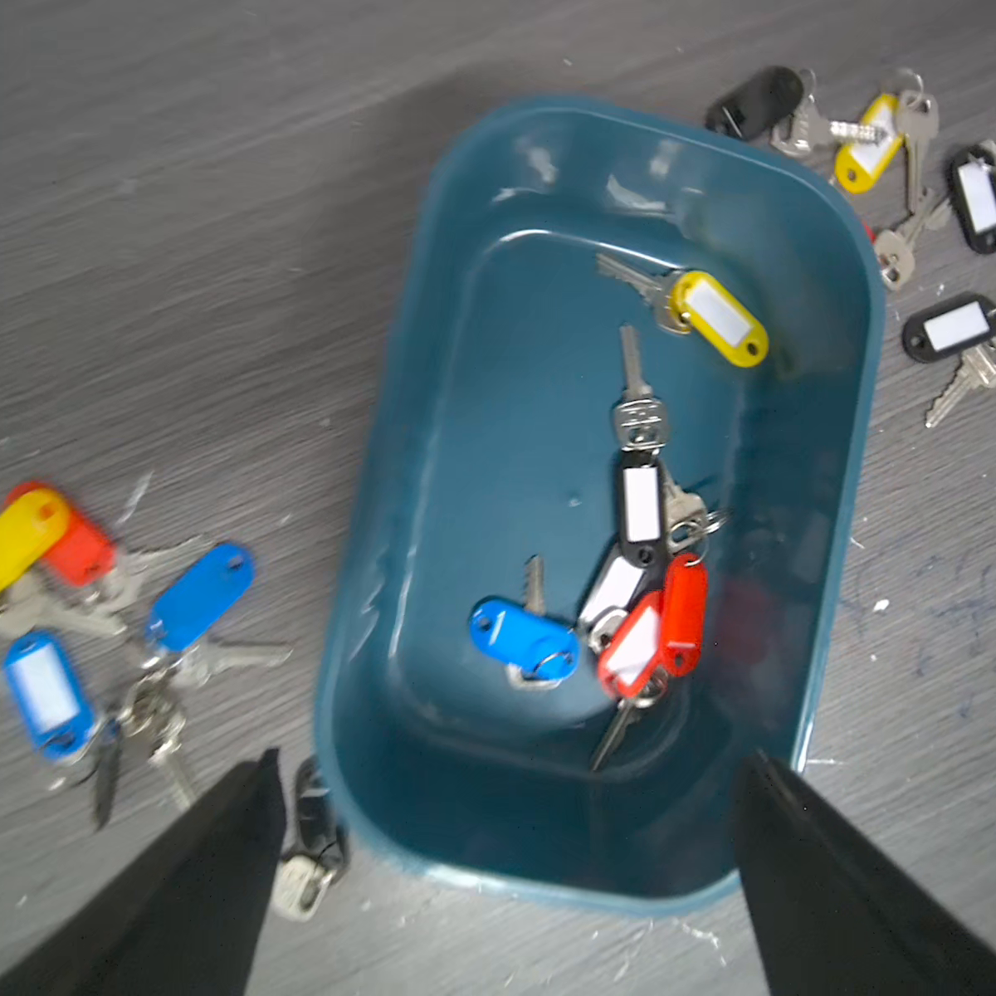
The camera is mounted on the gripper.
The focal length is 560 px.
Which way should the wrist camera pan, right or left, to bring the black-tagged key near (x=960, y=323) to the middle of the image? right
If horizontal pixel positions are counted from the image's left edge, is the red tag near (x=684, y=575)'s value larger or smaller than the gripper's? larger
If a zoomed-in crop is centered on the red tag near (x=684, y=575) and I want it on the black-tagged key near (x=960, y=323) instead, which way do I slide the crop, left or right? right
